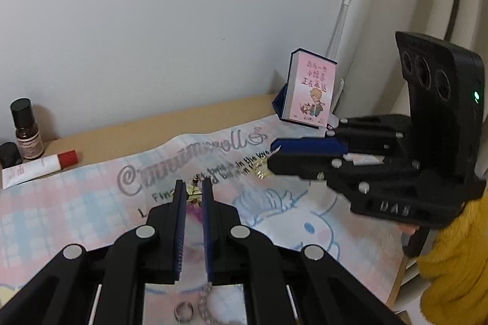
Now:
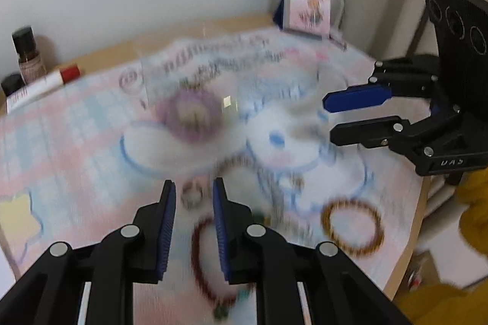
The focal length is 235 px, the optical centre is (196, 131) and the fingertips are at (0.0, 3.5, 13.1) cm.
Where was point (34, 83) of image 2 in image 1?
[31, 162]
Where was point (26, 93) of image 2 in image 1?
[23, 171]
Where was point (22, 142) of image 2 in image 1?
[20, 228]
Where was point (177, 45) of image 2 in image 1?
[176, 141]
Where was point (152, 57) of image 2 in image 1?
[151, 152]
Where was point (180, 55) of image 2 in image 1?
[179, 155]
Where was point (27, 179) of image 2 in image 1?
[27, 272]
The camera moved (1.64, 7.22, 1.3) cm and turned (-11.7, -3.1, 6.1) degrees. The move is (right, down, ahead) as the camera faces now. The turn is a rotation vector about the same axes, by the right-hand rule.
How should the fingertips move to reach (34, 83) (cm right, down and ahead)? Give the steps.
In image 1: (31, 162)
Lens distortion: too large to triangulate
Depth by eye ≈ 24.9 cm
Right of the camera ≈ -21.2 cm
Down from the camera ≈ -6.3 cm
From the fingertips = (right, down, depth) − fingertips = (-21.2, -6.3, 24.9) − (0.0, 3.5, 13.1) = (-21.2, -9.8, 11.8) cm
Between the fingers? no
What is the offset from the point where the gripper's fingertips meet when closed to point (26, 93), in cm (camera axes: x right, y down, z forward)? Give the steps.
In image 1: (23, 171)
Lens distortion: too large to triangulate
Depth by eye ≈ 24.1 cm
Right of the camera ≈ -21.9 cm
Down from the camera ≈ -5.0 cm
From the fingertips = (right, down, depth) − fingertips = (-21.9, -5.0, 24.1) − (0.0, 3.5, 13.1) = (-21.9, -8.5, 11.0) cm
Between the fingers? no
